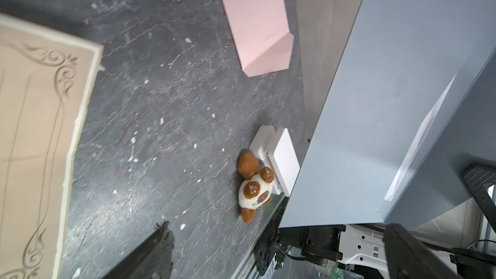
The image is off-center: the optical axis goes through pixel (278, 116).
**What translation, in centimeters, carries the fingertip point onto the pink envelope? Express it along the camera axes: x right, y down, z forward.**
(-4.3, -22.2, 33.9)

